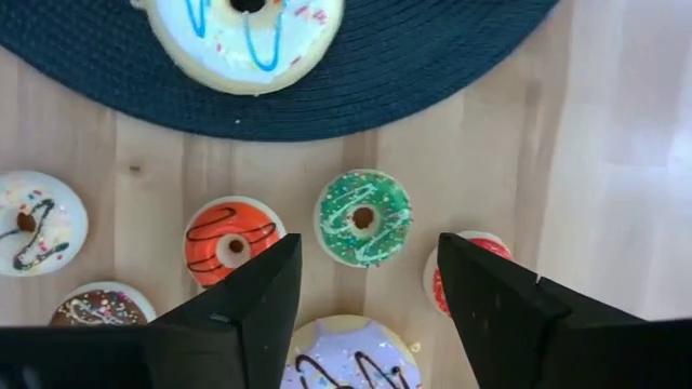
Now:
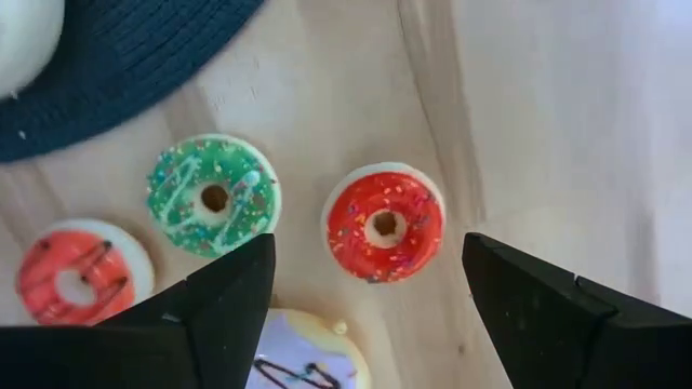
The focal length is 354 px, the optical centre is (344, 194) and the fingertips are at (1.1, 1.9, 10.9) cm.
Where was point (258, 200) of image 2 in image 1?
[402, 231]
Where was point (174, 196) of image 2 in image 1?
[345, 207]
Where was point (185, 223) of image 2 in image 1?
[343, 229]
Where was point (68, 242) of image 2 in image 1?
[248, 214]
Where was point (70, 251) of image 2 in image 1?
[251, 221]
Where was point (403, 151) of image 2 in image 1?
[493, 227]
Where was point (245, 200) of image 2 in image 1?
[394, 228]
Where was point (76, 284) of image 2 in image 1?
[230, 249]
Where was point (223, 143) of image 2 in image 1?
[393, 182]
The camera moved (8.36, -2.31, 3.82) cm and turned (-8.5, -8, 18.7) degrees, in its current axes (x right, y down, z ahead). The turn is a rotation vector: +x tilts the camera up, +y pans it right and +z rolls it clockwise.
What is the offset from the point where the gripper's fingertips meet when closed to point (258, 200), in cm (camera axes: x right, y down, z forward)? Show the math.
Match in image 1: (402, 231)
Lens distortion: small
Without the rotation = (402, 231) rotated by (8.5, 8, -18.7) degrees = (454, 150)
Parallax in x = 454 - 258 = 196 px
Pixels from centre = 454 - 344 = 110 px
Depth = (focal length × move right - pixels from centre × move ahead) / parallax = (354 × 8.36 - 110 × 3.82) / 196 = (2959.44 - 420.2) / 196 = 2539.24 / 196 = 13.0 cm
Right of the camera = (x - centre x) × depth / focal length = (258 - 344) × 13.0 / 354 = -3.2 cm
Down from the camera = (y - centre y) × depth / focal length = (200 - 194) × 13.0 / 354 = 0.2 cm
From the fingertips = (right, down, depth) - fingertips = (-3.2, 0.2, 13.0) - (1.1, 1.9, 10.9) = (-4.3, -1.7, 2.1) cm
Between the fingers? no
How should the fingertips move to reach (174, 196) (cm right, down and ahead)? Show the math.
Match in image 1: (345, 207)
Lens distortion: small
Without the rotation = (345, 207) rotated by (8.5, 8, -18.7) degrees = (390, 146)
Parallax in x = 390 - 174 = 216 px
Pixels from centre = 390 - 344 = 46 px
Depth = (focal length × move right - pixels from centre × move ahead) / parallax = (354 × 8.36 - 46 × 3.82) / 216 = (2959.44 - 175.72) / 216 = 2783.72 / 216 = 12.9 cm
Right of the camera = (x - centre x) × depth / focal length = (174 - 344) × 12.9 / 354 = -6.2 cm
Down from the camera = (y - centre y) × depth / focal length = (196 - 194) × 12.9 / 354 = 0.1 cm
From the fingertips = (right, down, depth) - fingertips = (-6.2, 0.1, 12.9) - (1.1, 1.9, 10.9) = (-7.3, -1.8, 2.0) cm
Between the fingers? no
